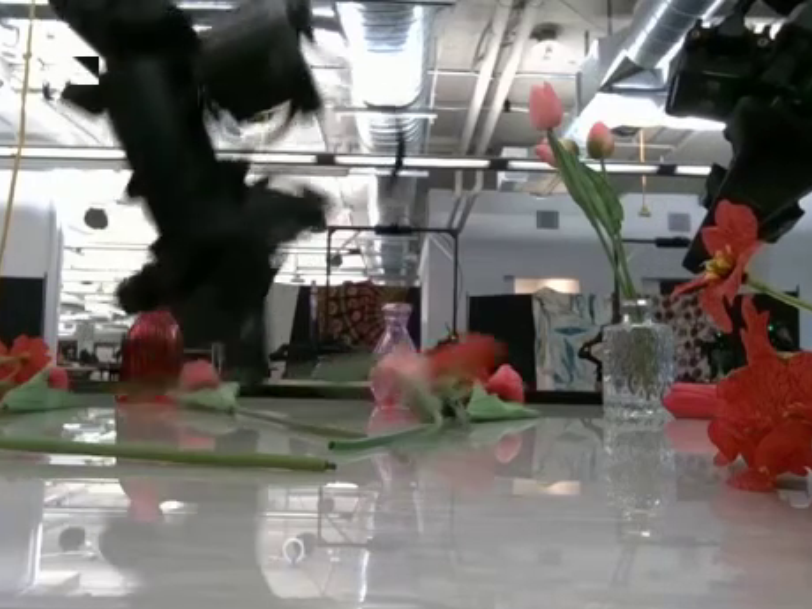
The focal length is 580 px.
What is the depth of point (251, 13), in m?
0.34
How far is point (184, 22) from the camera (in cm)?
34.6
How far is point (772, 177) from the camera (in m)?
0.30
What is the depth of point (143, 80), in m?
0.34
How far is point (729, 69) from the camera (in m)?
0.33
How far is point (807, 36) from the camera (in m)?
0.25
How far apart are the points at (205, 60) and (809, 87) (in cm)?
32.0
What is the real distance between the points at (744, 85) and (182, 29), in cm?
33.6
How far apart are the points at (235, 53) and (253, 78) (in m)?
0.02
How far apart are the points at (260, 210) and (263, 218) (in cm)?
0.4
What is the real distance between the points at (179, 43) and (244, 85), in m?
0.06
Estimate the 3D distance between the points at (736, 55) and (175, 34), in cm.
33.1
